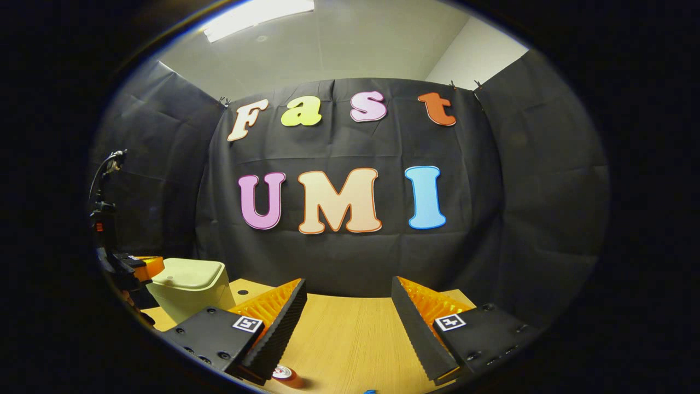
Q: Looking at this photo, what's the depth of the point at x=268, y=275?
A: approximately 775 millimeters
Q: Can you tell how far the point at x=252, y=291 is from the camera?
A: approximately 706 millimeters
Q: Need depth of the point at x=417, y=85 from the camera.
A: approximately 750 millimeters
